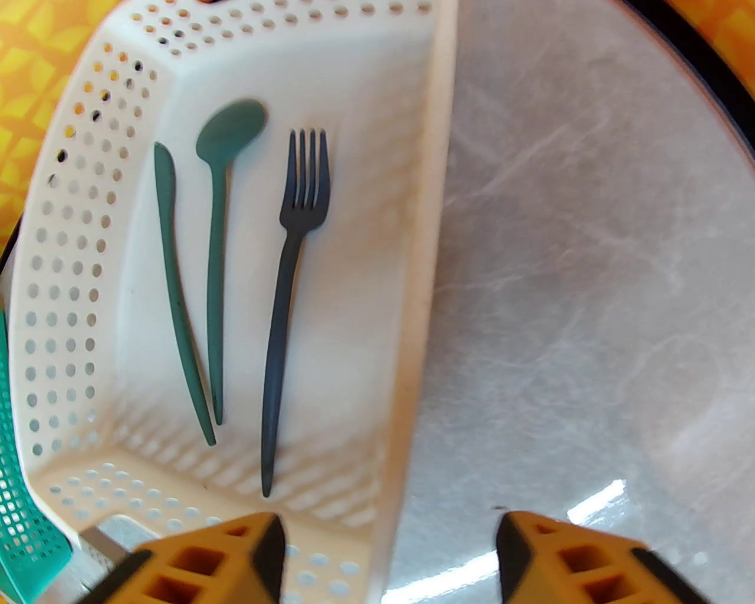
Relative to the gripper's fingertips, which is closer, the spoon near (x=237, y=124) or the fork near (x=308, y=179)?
fork
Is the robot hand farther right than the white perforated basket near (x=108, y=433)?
yes
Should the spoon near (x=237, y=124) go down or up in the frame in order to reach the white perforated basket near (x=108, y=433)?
down
